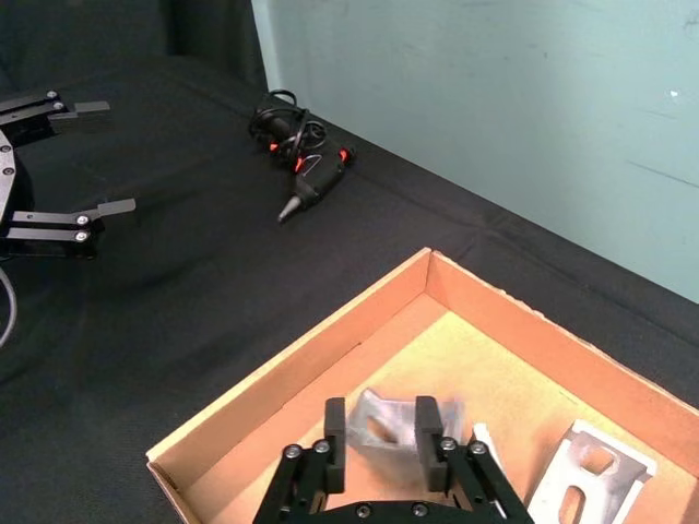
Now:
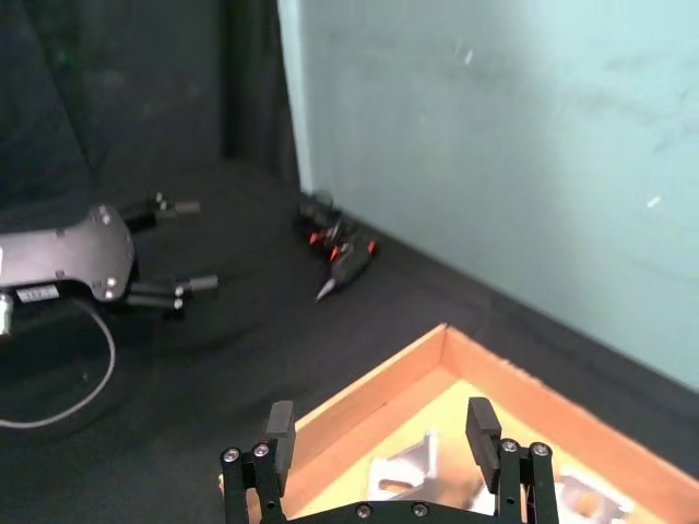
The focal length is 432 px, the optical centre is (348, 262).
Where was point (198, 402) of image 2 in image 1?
[135, 350]
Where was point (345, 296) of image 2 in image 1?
[314, 215]
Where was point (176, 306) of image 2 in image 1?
[79, 238]
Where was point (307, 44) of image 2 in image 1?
out of view
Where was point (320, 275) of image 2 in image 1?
[283, 191]
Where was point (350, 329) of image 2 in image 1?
[318, 254]
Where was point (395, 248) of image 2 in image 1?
[372, 156]
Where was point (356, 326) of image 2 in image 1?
[326, 251]
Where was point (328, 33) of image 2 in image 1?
out of view
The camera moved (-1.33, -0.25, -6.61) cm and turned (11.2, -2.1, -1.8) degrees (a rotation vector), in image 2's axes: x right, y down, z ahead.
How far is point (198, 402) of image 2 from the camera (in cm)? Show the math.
Same point in image 1: (135, 350)
Lens distortion: small
Corrected for the turn = (135, 350) rotated by (-11.2, 2.1, 1.8) degrees = (138, 433)
Shift in x = 138 - 198 = -60 px
Pixels from centre = 138 - 348 = -210 px
Depth = (focal length * move right - pixels from centre * move ahead) / shift = (432 * (-1.33) - (-210) * (-6.61)) / (-60) = (-574.56 - 1388.1) / (-60) = -1962.66 / (-60) = 32.7 cm
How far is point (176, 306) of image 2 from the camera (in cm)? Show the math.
Same point in image 1: (79, 238)
Lens distortion: small
Corrected for the turn = (79, 238) rotated by (-11.2, 2.1, 1.8) degrees = (98, 314)
Shift in x = 98 - 176 = -78 px
Pixels from centre = 98 - 348 = -250 px
Depth = (focal length * move right - pixels from centre * move ahead) / shift = (432 * (-1.33) - (-250) * (-6.61)) / (-78) = (-574.56 - 1652.5) / (-78) = -2227.06 / (-78) = 28.6 cm
